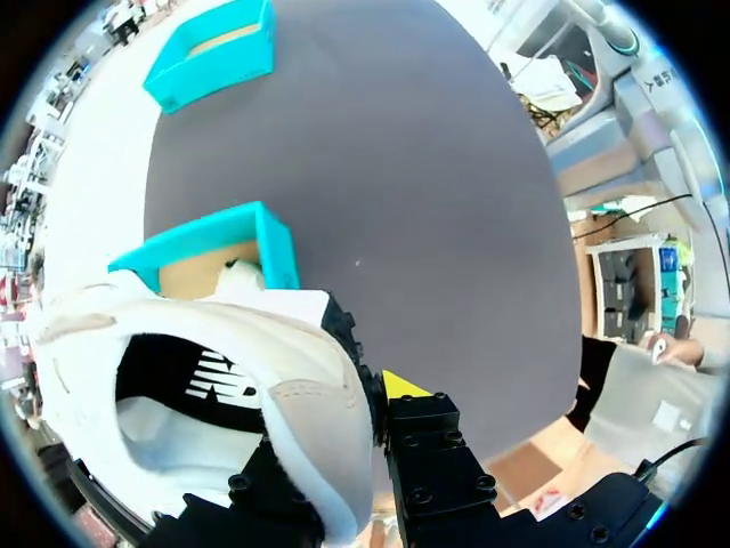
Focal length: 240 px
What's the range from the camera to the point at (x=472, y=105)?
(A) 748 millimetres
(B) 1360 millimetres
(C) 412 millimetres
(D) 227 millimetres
(C) 412 millimetres
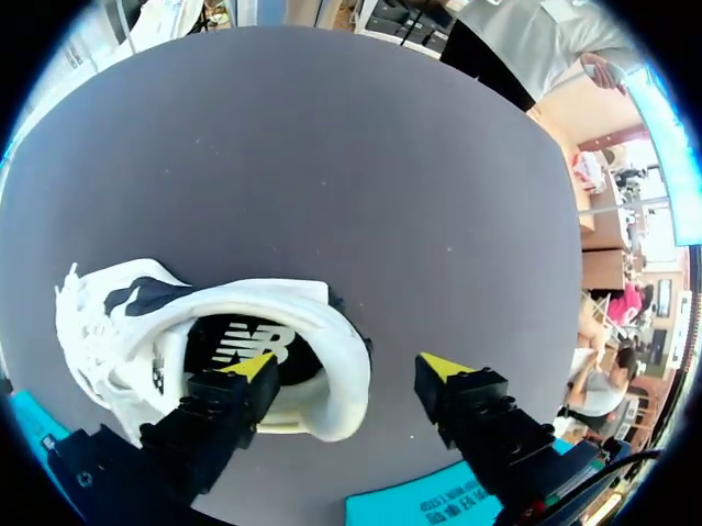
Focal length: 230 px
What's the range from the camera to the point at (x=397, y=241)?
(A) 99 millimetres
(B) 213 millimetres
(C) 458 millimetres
(B) 213 millimetres
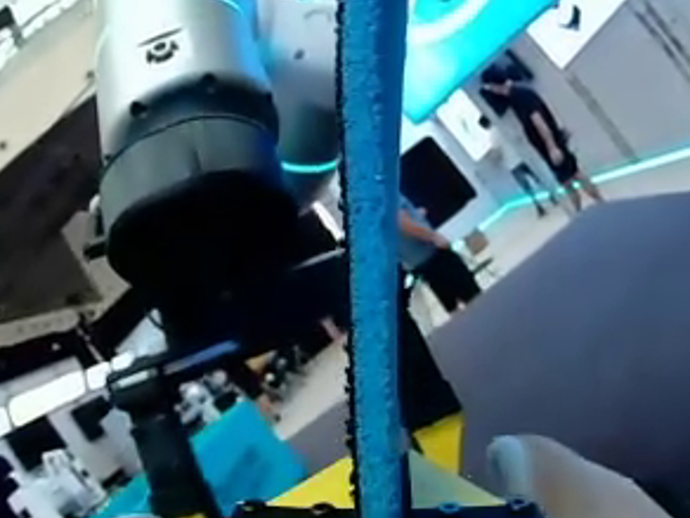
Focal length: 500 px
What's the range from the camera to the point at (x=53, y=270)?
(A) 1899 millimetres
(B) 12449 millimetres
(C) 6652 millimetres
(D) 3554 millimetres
(C) 6652 millimetres
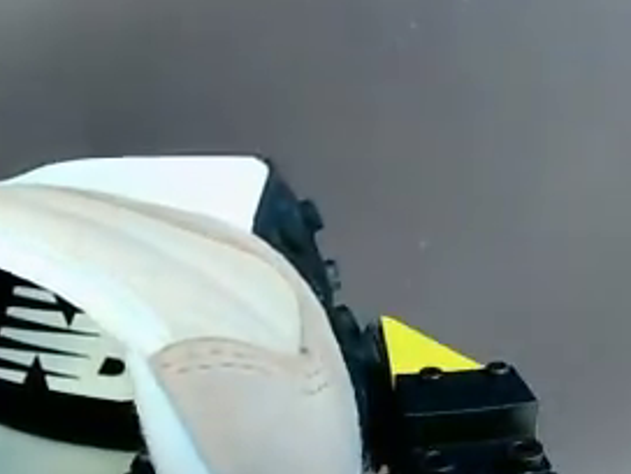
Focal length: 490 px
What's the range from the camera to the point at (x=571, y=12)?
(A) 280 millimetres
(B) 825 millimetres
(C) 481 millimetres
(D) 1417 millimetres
(A) 280 millimetres
